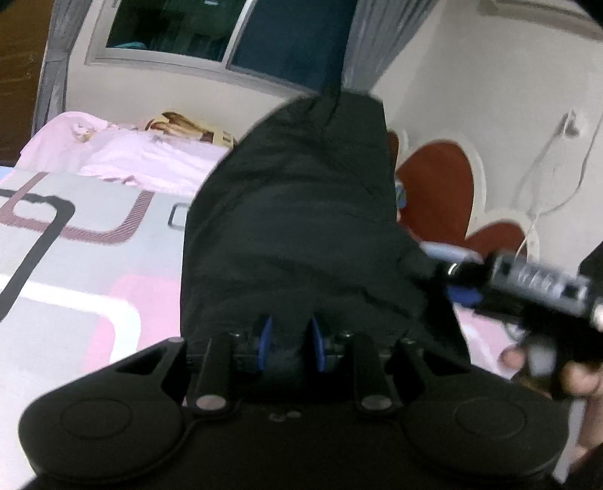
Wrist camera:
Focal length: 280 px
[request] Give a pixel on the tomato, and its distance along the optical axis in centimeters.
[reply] Tomato not found
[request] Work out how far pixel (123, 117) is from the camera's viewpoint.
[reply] About 129.6 cm
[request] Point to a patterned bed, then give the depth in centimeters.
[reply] (75, 264), 25.9 cm
